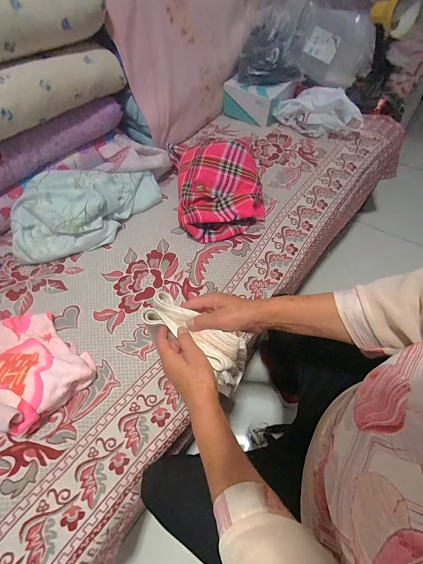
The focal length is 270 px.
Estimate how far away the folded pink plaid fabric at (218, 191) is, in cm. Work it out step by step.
Endpoints: (215, 138), (215, 242)
Physical size ≈ 32.4 cm
Apparent size = 242 - 138 = 104 px
Depth = focal length · physical size / apparent size = 270 · 32.4 / 104 = 84.1 cm
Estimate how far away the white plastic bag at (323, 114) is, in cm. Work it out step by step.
Endpoints: (276, 120), (357, 106)
Physical size ≈ 30.5 cm
Apparent size = √((357 - 276)² + (120 - 106)²) = 82 px
Depth = focal length · physical size / apparent size = 270 · 30.5 / 82 = 100.4 cm
